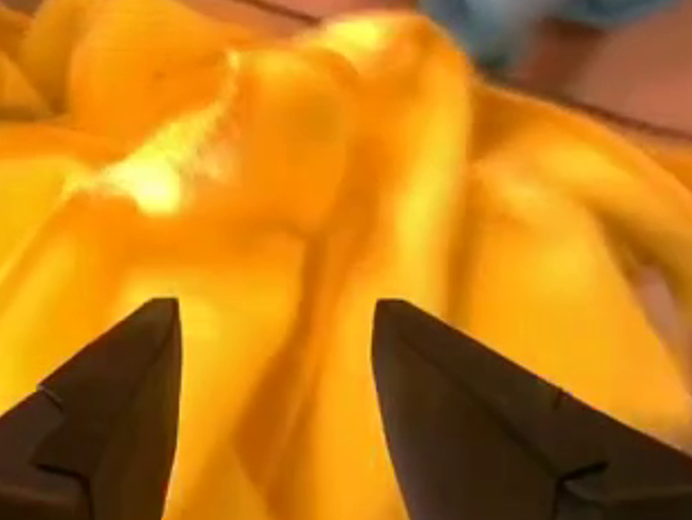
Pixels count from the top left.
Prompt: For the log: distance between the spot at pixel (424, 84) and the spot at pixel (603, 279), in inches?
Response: 2.5 in

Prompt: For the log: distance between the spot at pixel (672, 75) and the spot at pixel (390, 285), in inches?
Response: 6.1 in

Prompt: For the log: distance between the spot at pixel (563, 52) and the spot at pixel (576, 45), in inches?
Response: 0.2 in

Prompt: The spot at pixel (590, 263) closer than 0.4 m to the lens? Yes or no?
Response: yes

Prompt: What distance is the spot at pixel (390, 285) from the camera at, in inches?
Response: 7.0 in

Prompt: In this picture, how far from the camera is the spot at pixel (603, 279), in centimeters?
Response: 18.8 cm

